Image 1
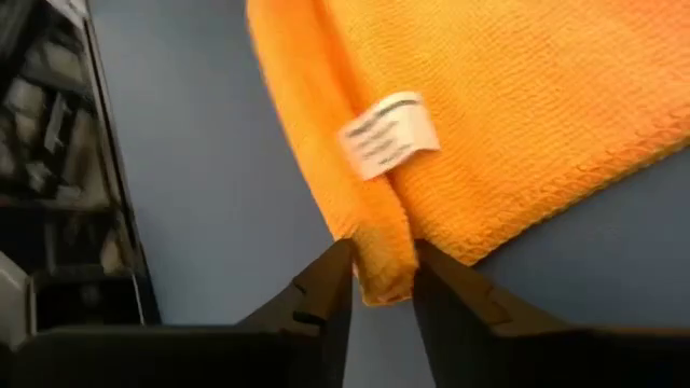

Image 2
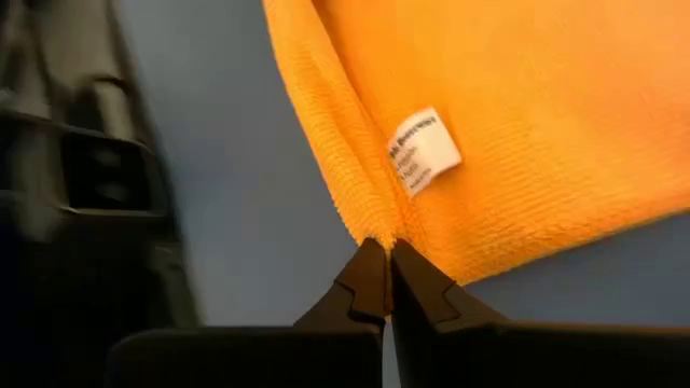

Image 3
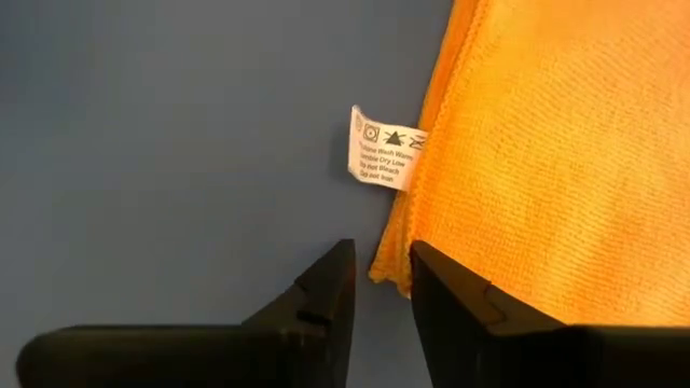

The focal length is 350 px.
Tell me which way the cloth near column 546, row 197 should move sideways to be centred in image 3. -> left
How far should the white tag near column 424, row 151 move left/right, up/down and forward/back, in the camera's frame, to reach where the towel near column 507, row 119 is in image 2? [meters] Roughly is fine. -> right 0.03, up 0.01, back 0.00
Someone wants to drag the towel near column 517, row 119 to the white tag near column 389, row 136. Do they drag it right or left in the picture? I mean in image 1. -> left
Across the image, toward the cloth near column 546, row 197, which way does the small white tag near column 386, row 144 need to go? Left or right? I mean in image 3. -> right
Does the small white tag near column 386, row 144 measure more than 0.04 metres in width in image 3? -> No
